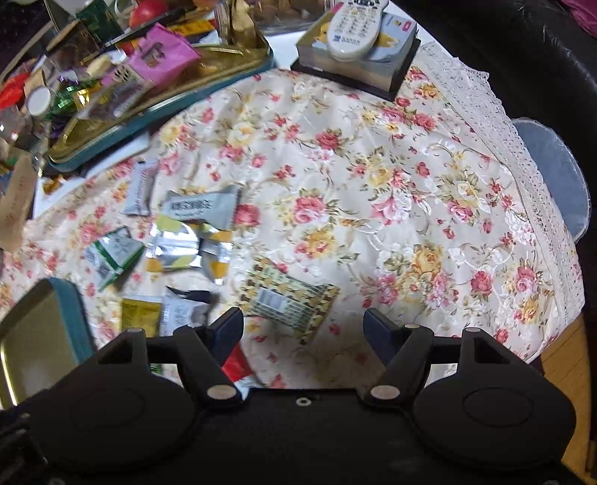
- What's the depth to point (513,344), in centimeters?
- 19.2 cm
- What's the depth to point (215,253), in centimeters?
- 22.3 cm
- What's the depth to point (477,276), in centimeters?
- 20.8 cm
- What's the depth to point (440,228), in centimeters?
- 22.1 cm
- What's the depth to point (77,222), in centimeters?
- 25.0 cm
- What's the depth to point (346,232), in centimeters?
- 22.4 cm
